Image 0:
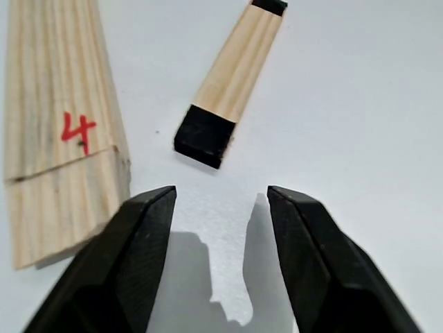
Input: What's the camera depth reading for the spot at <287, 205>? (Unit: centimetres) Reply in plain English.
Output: Roughly 7.6 cm.
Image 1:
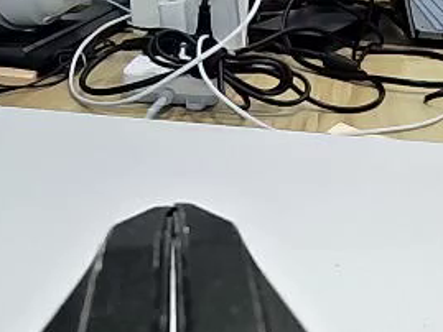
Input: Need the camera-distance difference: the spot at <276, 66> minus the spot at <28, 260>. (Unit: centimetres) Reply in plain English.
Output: 18.7 cm behind.
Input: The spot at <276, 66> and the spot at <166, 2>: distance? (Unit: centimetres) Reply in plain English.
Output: Roughly 14.9 cm.
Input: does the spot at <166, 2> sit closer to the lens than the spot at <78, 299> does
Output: no
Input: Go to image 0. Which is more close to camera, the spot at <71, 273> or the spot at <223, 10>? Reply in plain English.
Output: The spot at <71, 273> is nearer.
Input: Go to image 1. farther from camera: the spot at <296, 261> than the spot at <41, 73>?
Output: no
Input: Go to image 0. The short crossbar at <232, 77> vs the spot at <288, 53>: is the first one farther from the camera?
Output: no
